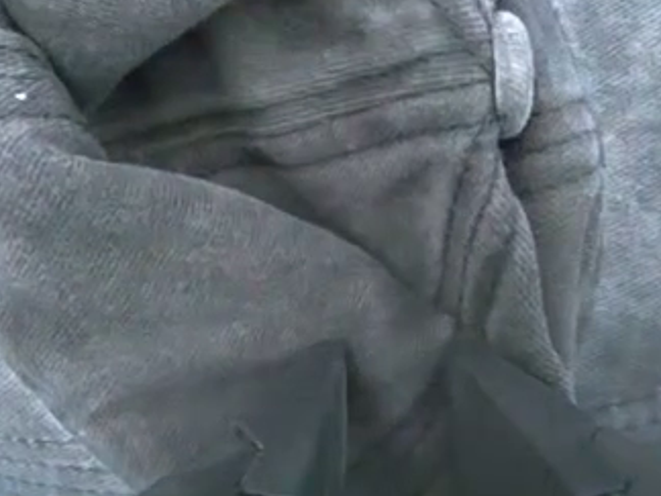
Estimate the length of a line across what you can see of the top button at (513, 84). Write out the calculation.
Actual size ≈ 2.0 cm
Endpoints: (513, 13), (513, 137)
Size in pixels = 137 − 13 = 124 px
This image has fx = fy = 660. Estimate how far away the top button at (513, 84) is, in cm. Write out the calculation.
Distance = focal length × actual size ÷ size in pixels = 660 × 2.0 ÷ 124 = 10.6 cm
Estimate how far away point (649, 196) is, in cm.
11.6
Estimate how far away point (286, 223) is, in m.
0.098
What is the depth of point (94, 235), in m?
0.095
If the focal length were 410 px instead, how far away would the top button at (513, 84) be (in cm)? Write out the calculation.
Distance = focal length × actual size ÷ size in pixels = 410 × 2.0 ÷ 124 = 6.6 cm
